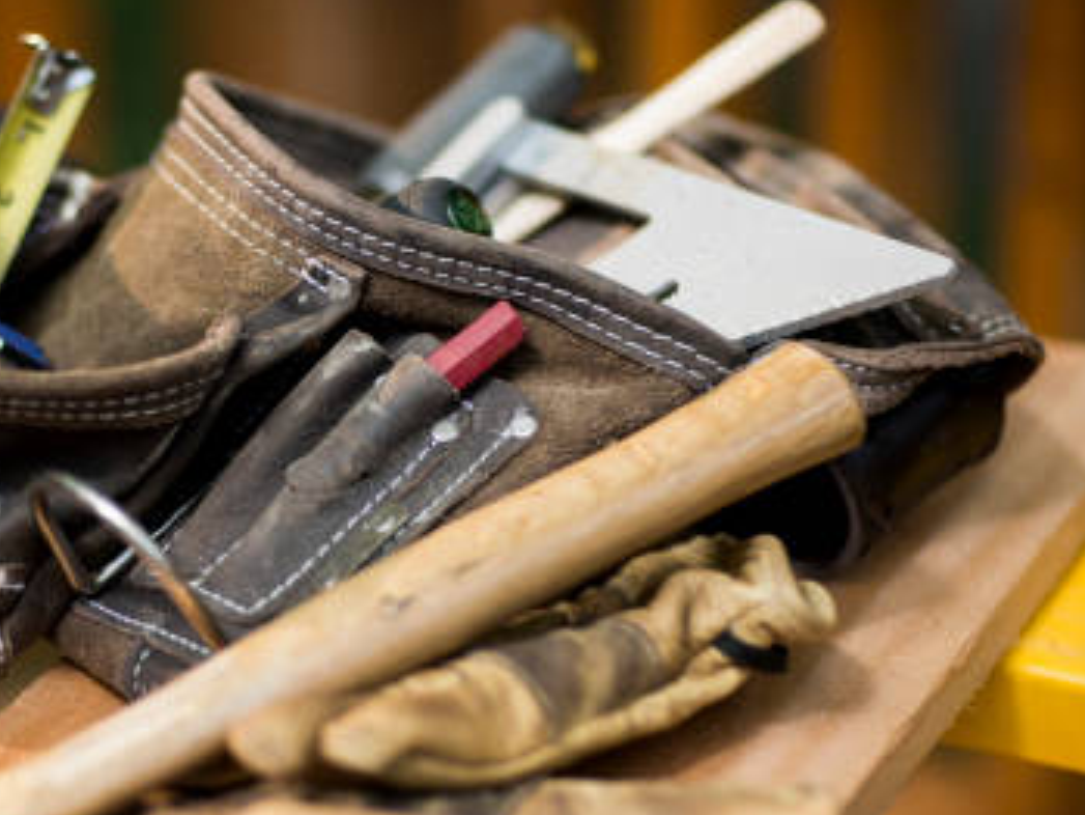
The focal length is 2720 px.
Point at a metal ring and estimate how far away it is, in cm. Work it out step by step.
Pixel: (125, 536)
Edges: (32, 483), (225, 645)
Size in pixels = √((225 − 32)² + (645 − 483)²) = 252 px
Actual size ≈ 7.2 cm
Distance from the camera = focal length × actual size / size in pixels = 2720 × 7.2 / 252 = 77.7 cm
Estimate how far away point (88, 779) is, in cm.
73.8
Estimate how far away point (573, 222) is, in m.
0.94
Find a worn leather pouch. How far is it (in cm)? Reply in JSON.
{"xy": [231, 346], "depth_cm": 82.2}
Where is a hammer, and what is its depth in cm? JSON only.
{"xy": [191, 717], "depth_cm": 73.9}
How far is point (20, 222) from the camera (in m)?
0.90
